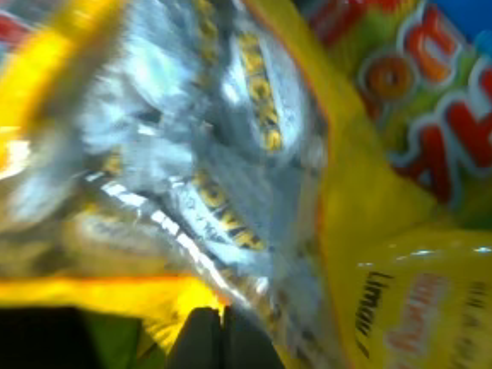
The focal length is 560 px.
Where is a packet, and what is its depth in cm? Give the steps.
Location: (147, 146)
Opposite edges: (11, 61), (324, 315)
Span in the image = √((324 - 11)² + (315 - 61)²) = 403 px
Real span ≈ 7.7 cm
Depth = focal length × real span / span in the image = 560 × 7.7 / 403 = 10.7 cm
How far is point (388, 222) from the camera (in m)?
0.119
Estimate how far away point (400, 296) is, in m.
0.107
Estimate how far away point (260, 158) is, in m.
0.104
